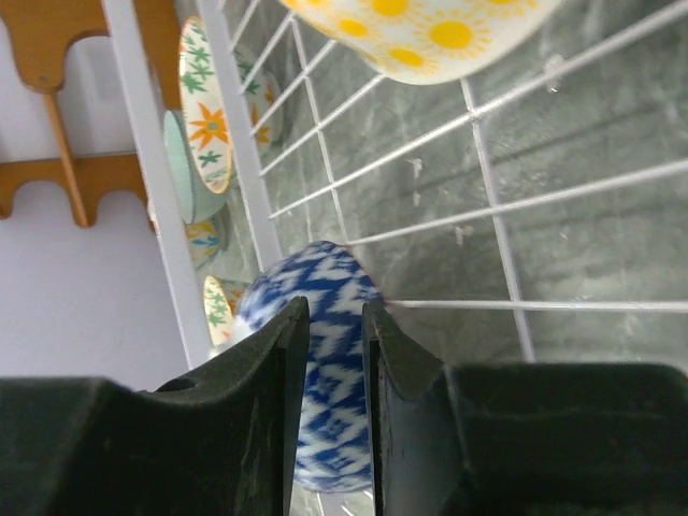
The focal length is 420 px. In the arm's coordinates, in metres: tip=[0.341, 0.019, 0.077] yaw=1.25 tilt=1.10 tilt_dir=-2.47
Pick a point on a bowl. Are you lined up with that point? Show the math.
Bowl: pixel (317, 277)
Where the gripper would land if lowered straight down: (355, 299)
Gap right in the picture ≈ -0.019 m
Gap up in the picture ≈ 0.002 m
Picture right, in the arm's axes = (cos(yaw), sin(yaw)) = (cos(1.25), sin(1.25)) = (0.315, 0.949)
Picture up, in the arm's axes = (-sin(yaw), cos(yaw)) = (-0.949, 0.315)
Move = gap right × picture right + gap up × picture up = -0.019 × (0.315, 0.949) + 0.002 × (-0.949, 0.315) = (-0.008, -0.017) m
New position = tip + move = (0.341, 0.019) + (-0.008, -0.017) = (0.333, 0.002) m
Distance to move = √((-0.008)² + (-0.017)²) = 0.019 m
Lined up (within 0.02 m)? 0.019 < 0.02, so yes
